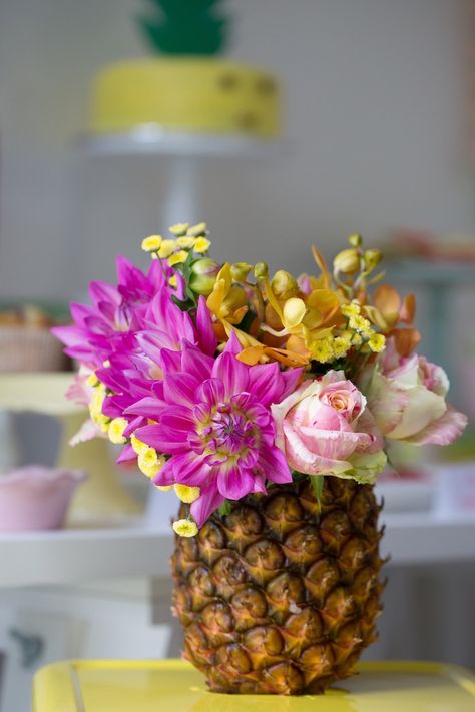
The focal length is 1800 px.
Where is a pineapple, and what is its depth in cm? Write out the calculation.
Location: (282, 589)
Endpoints: (205, 675), (372, 487)
Size in pixels = √((372 − 205)² + (675 − 487)²) = 251 px
Physical size ≈ 15.1 cm
Depth = focal length × physical size ÷ size in pixels = 1800 × 15.1 ÷ 251 = 108.3 cm
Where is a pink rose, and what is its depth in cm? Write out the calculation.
Location: (329, 430)
Endpoints: (288, 396), (378, 472)
Size in pixels = √((378 − 288)² + (472 − 396)²) = 118 px
Physical size ≈ 6.8 cm
Depth = focal length × physical size ÷ size in pixels = 1800 × 6.8 ÷ 118 = 103.7 cm
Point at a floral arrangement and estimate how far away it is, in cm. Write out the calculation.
Location: (252, 371)
Endpoints: (65, 349), (447, 389)
Size in pixels = √((447 − 65)² + (389 − 349)²) = 384 px
Physical size ≈ 22.7 cm
Depth = focal length × physical size ÷ size in pixels = 1800 × 22.7 ÷ 384 = 106.4 cm
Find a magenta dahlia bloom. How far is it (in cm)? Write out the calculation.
Location: (216, 425)
Endpoints: (194, 346), (226, 497)
Size in pixels = √((226 − 194)² + (497 − 346)²) = 154 px
Physical size ≈ 8.9 cm
Depth = focal length × physical size ÷ size in pixels = 1800 × 8.9 ÷ 154 = 104.0 cm
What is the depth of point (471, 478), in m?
1.593
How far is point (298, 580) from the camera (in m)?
1.071
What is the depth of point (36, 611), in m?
1.526
